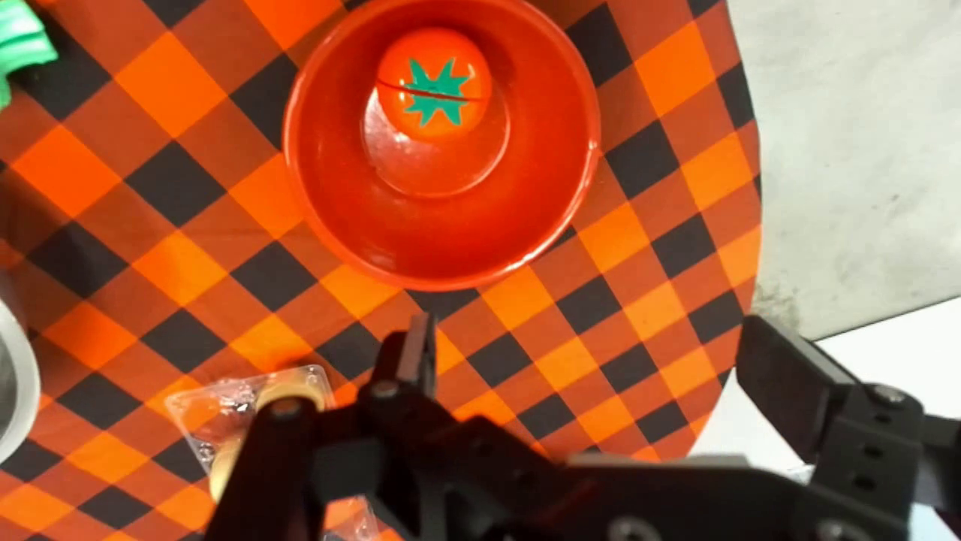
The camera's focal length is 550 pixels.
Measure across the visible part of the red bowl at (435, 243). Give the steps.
True size ~ 15.7 cm
Opposite edges: (284, 145), (598, 145)
Size in the image = 598 - 284 = 314 px
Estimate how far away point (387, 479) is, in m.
0.117
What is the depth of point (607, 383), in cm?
45.0
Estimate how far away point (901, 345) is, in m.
1.334
